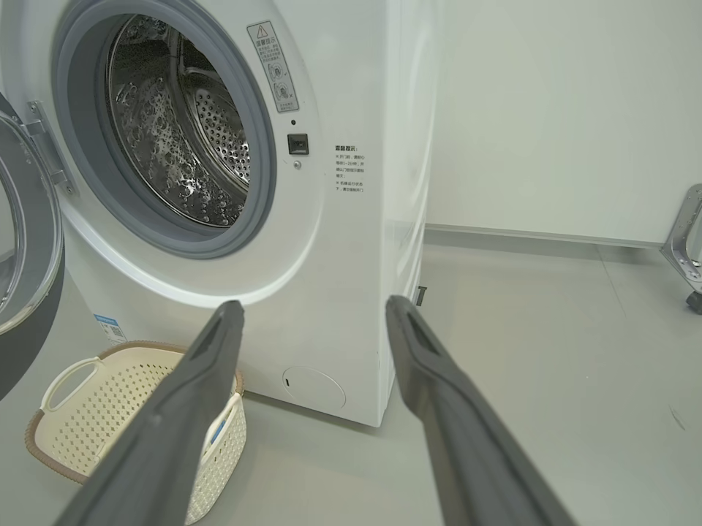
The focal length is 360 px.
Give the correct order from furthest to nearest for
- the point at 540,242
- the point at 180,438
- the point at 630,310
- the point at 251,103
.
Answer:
1. the point at 540,242
2. the point at 630,310
3. the point at 251,103
4. the point at 180,438

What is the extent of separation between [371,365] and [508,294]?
0.541 metres

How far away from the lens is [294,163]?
14.94 inches

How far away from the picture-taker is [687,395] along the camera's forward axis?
2.135 ft

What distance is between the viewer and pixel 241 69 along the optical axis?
34.2cm

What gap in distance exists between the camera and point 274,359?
553 mm

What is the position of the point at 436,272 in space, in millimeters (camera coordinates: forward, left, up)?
(993, -223, -25)

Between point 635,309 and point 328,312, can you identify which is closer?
point 328,312

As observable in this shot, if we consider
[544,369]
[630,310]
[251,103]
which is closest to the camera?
[251,103]

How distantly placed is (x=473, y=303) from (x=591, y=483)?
0.413m

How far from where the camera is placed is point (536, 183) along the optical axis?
93.4 centimetres

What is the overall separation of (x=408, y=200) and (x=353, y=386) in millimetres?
274

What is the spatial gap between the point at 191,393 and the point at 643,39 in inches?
39.97

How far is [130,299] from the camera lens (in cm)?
59.0

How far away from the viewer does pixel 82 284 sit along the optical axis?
614 millimetres

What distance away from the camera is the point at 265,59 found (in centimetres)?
33.2

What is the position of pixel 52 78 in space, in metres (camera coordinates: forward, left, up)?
(0.406, 0.368, 0.229)

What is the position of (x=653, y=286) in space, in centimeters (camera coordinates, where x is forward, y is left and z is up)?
(90.7, -70.4, -5.6)

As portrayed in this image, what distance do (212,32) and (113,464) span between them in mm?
383

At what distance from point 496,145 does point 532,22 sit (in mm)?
254

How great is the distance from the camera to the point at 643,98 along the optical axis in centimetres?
79.4

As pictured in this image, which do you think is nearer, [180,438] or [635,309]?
[180,438]

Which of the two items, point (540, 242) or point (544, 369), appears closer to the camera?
point (544, 369)
